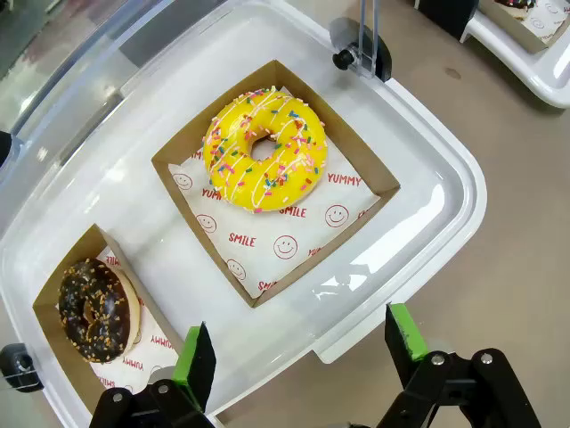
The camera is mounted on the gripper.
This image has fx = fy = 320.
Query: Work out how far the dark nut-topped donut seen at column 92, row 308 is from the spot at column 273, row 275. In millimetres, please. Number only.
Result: 163
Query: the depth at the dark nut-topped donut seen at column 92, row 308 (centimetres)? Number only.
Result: 23.7
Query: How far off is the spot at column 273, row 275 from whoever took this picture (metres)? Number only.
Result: 0.237
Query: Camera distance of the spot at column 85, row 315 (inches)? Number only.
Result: 9.5
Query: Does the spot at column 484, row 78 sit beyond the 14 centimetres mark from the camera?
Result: Yep
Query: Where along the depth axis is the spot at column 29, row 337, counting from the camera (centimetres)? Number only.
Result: 25.7
